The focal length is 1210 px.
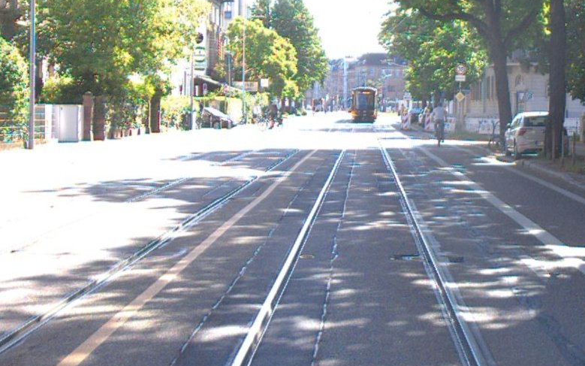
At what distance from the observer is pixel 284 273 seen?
454 inches

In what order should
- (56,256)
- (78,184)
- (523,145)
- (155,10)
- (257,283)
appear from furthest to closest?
(155,10)
(523,145)
(78,184)
(56,256)
(257,283)

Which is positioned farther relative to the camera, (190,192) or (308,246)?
(190,192)

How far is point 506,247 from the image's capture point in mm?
13770

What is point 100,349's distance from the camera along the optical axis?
7.91 meters

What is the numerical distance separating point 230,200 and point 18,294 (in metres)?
10.5

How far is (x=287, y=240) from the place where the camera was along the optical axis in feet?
46.7

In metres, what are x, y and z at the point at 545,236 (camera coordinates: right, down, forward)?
(3.17, 0.64, 15.13)

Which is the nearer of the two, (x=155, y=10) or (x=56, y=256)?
(x=56, y=256)

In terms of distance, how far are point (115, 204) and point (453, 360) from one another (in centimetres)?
1228

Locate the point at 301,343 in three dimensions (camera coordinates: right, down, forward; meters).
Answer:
(0.06, 1.03, 8.26)

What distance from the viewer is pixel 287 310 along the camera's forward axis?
9464 millimetres

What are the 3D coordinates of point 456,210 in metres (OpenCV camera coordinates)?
(2.52, 0.40, 18.52)

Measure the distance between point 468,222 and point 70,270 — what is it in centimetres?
686

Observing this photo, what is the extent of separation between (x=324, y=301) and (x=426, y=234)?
5.63 m

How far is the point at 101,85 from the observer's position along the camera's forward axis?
50677 mm

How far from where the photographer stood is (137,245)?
1389 cm

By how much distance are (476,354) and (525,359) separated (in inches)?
15.0

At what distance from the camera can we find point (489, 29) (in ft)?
155

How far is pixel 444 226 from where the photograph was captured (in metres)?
16.4

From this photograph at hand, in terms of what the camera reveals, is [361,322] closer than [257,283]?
Yes

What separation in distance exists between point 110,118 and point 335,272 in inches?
1532

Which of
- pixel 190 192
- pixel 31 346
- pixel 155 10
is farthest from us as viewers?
pixel 155 10
